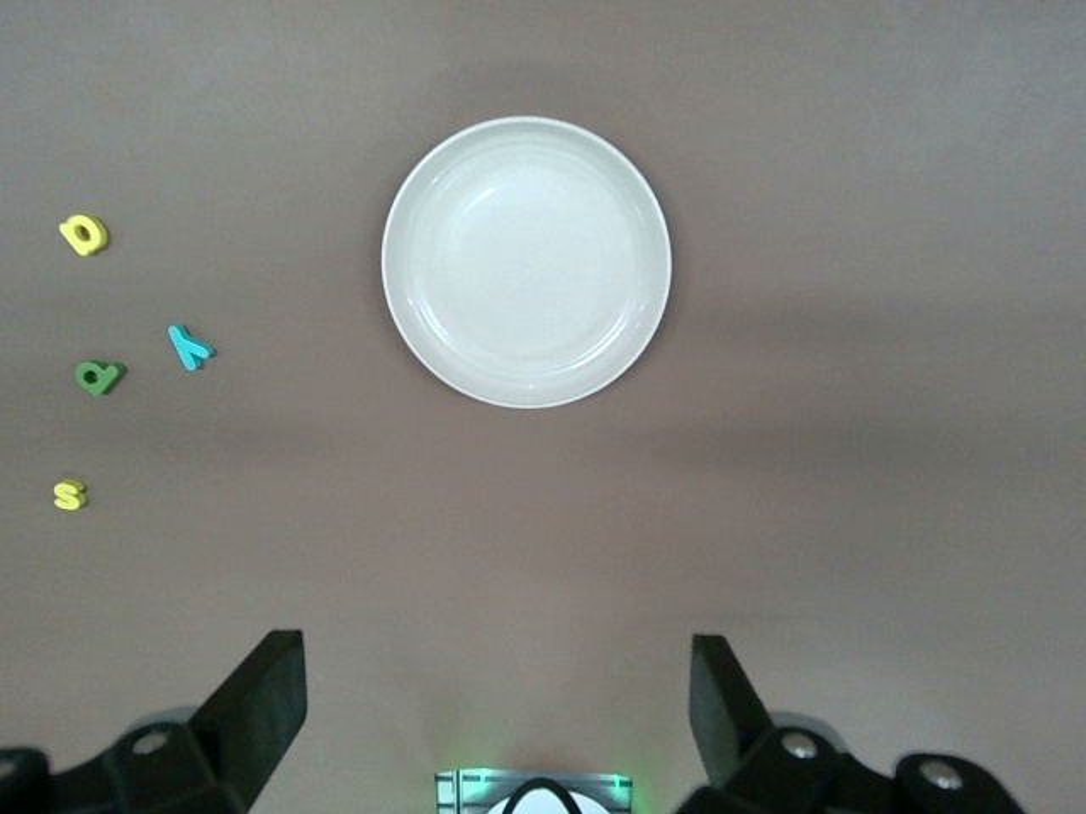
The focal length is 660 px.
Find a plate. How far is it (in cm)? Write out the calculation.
Location: (526, 253)
Opposite edges: (526, 117), (526, 407)
Apparent span = 407 - 117 = 290 px
True span ≈ 19.9 cm
Depth = focal length × true span / apparent span = 660 × 19.9 / 290 = 45.3 cm
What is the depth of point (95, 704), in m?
0.626
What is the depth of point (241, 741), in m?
0.118
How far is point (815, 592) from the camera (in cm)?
56.4
